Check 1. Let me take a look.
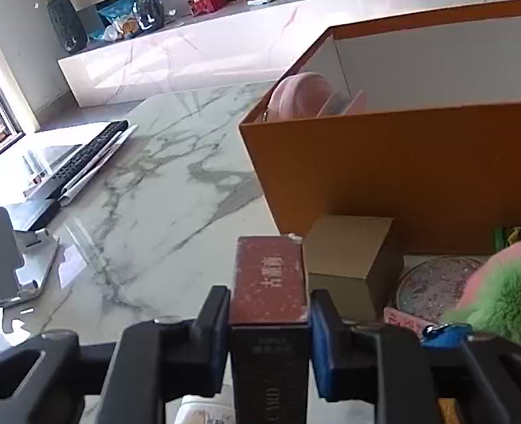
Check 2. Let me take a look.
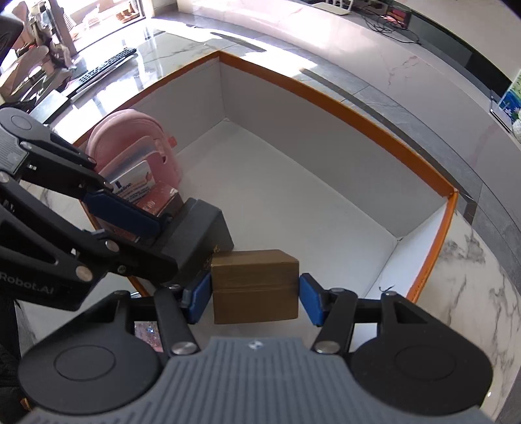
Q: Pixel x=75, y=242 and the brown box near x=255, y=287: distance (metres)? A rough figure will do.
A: 0.1
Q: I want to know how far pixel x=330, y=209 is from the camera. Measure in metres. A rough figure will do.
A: 0.3
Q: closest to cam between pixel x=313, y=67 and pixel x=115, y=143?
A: pixel x=115, y=143
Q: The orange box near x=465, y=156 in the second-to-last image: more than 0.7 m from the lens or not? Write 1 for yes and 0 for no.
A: 0
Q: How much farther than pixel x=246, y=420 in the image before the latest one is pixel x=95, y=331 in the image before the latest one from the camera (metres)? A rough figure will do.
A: 0.3
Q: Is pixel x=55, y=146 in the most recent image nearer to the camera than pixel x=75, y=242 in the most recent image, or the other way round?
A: pixel x=75, y=242 in the most recent image
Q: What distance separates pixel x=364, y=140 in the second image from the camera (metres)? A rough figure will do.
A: 0.2
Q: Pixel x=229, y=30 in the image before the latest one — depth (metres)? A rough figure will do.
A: 1.9
